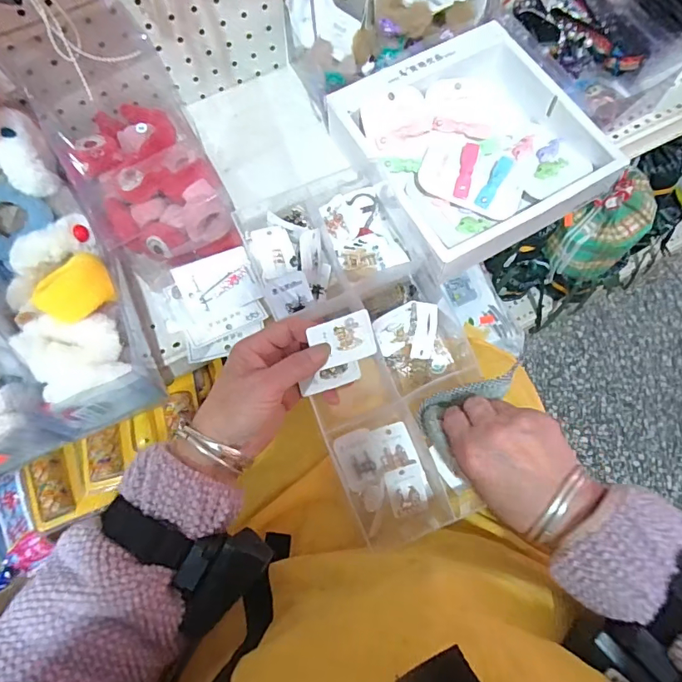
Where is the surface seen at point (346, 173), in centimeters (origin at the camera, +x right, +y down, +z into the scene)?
(0.6, -17.7, 48.9)

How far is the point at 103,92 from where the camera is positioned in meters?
0.51

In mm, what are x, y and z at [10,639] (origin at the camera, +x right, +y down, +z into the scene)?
(-195, 176, 272)

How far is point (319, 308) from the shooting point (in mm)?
432

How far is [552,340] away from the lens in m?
1.09

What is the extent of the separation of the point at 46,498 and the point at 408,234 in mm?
651

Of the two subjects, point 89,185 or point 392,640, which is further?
point 89,185

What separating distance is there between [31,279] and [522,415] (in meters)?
0.45

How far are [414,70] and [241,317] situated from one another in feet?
1.07

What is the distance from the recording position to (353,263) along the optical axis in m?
0.43

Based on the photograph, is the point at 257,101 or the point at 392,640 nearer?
the point at 392,640

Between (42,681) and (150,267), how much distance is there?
1.148 ft

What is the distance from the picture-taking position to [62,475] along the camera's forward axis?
719 millimetres

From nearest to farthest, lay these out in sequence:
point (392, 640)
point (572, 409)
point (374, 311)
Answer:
1. point (392, 640)
2. point (374, 311)
3. point (572, 409)

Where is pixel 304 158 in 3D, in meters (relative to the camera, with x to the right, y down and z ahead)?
(-0.042, -0.212, 0.537)

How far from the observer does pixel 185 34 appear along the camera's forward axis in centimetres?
49.3

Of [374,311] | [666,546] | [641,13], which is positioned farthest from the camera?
[641,13]

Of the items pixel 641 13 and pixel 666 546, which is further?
pixel 641 13

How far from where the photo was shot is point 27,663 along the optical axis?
266 millimetres

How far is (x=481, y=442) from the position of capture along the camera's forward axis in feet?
1.10

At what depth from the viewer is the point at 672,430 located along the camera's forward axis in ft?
3.34

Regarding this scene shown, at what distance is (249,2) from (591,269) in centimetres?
68.0

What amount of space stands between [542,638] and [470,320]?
562 millimetres
